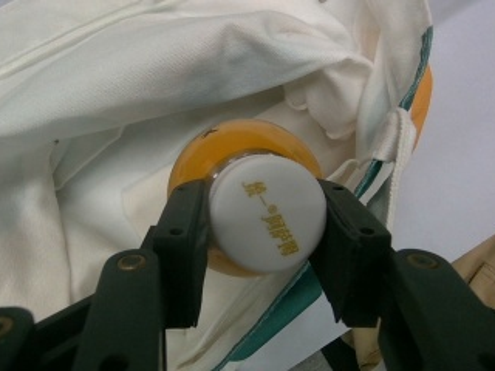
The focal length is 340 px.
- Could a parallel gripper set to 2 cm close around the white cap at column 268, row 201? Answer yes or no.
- no
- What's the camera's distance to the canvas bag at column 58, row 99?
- roughly 14.8 cm
